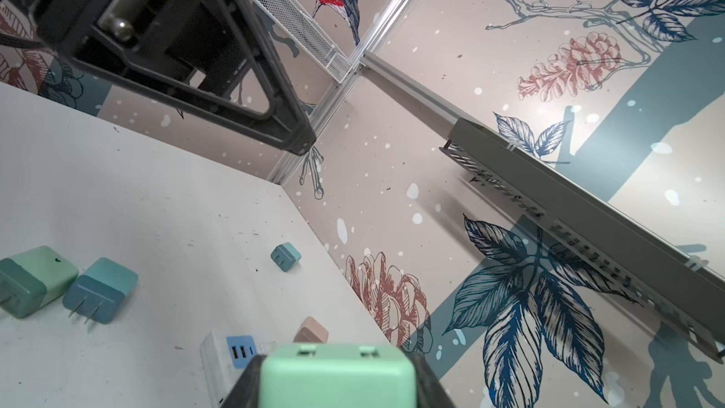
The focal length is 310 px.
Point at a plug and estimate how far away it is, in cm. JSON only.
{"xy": [24, 281], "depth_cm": 24.0}
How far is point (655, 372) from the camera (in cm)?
44.0
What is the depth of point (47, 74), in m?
0.522
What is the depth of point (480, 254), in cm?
60.5
